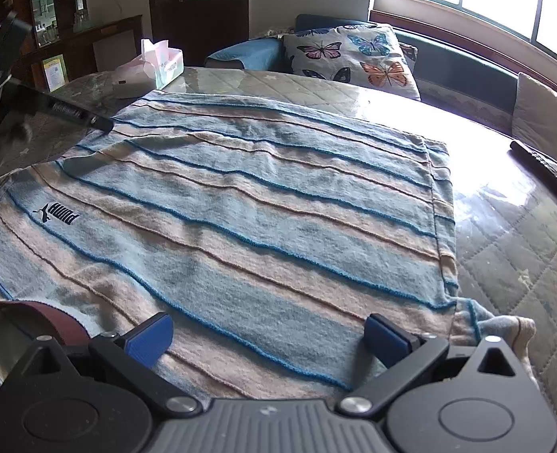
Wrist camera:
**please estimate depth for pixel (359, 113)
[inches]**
The camera is 14.6 inches from pixel (359, 113).

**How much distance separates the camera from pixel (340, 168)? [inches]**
10.3 inches, roughly.

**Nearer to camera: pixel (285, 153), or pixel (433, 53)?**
The closer one is pixel (285, 153).

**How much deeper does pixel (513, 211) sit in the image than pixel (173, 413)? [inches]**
By about 7.7 inches.

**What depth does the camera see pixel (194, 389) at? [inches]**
4.8 inches or so.

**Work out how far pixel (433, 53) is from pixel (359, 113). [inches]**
Close to 57.1 inches.

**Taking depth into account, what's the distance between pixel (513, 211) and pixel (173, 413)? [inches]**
They're about 13.4 inches apart.

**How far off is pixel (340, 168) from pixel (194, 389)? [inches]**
Estimated: 8.4 inches.

